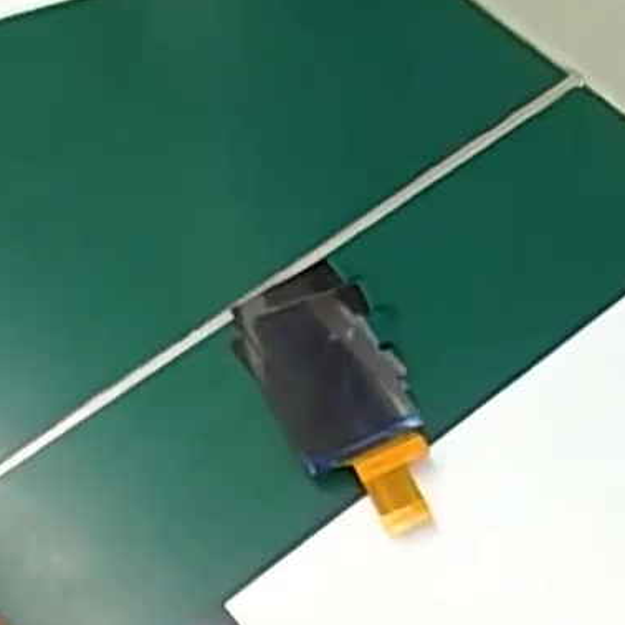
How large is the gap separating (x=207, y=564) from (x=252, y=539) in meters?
0.01

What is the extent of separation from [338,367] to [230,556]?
0.05 meters

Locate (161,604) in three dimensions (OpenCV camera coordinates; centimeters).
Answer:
(-3.3, 6.3, 25.0)

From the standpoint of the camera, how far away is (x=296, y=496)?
26.0cm

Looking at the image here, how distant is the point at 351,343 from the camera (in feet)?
0.90

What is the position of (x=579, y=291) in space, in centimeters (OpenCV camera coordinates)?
(6.6, -0.5, 28.8)

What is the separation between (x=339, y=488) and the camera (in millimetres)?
259

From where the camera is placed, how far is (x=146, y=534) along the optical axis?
0.26m

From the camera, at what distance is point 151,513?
0.861 ft

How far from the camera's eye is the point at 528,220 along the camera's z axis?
1.008 ft

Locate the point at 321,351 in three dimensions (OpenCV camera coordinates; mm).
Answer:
(2, 9, 274)

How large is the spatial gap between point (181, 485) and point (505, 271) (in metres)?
0.10

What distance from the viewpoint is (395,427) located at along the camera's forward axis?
0.26 meters

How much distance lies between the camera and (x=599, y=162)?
0.31 metres

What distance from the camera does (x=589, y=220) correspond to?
30.3cm
